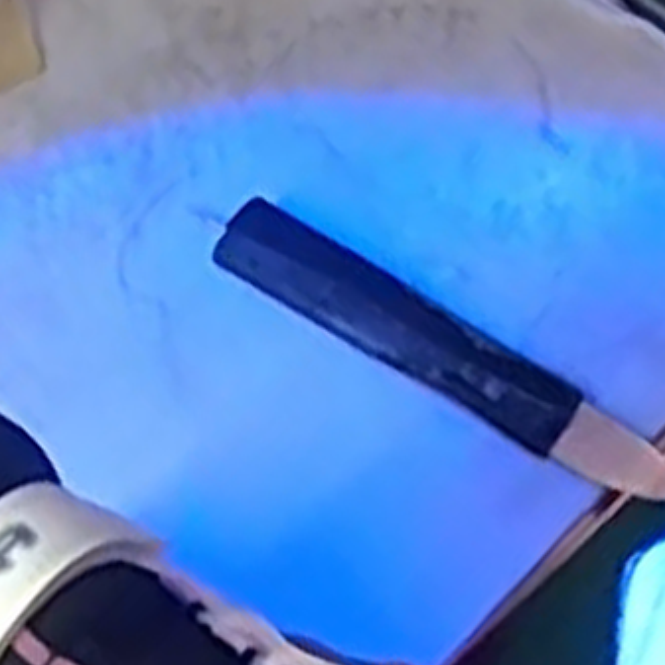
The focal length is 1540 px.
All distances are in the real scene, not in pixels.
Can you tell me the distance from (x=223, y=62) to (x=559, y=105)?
126 mm

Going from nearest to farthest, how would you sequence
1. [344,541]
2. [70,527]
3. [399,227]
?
[70,527] → [344,541] → [399,227]

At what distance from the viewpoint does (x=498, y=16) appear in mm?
577

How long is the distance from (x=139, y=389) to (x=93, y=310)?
1.37 inches

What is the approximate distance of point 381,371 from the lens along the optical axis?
0.510 m

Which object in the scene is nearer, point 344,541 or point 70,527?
point 70,527

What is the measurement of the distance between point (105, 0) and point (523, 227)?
7.33 inches

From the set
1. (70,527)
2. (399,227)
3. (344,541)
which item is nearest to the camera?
(70,527)

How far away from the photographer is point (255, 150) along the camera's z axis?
0.557 meters

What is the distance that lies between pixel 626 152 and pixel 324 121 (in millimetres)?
110

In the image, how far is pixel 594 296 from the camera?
0.522 m

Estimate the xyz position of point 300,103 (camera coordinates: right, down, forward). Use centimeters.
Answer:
(-1.2, -8.5, 56.7)

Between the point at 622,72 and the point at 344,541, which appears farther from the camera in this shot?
the point at 622,72

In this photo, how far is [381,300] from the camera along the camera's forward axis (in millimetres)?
509

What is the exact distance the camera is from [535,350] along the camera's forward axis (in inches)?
20.09

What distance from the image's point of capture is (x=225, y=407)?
0.512 m

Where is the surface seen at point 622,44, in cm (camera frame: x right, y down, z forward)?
(10.8, -10.7, 56.6)

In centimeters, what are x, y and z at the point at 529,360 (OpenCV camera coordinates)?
(6.4, 0.9, 50.6)

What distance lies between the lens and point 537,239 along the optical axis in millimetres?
534

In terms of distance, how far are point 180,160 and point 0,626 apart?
0.265 m

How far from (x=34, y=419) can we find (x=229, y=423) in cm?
6.4

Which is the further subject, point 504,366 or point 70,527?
point 504,366

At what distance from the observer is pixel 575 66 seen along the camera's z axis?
0.565 meters
